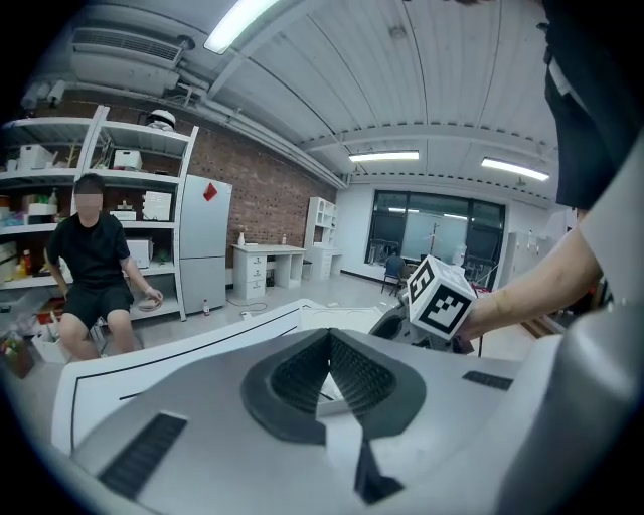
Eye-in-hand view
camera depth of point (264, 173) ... 243 cm
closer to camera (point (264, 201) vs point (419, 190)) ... point (264, 201)
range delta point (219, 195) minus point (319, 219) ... -219 cm
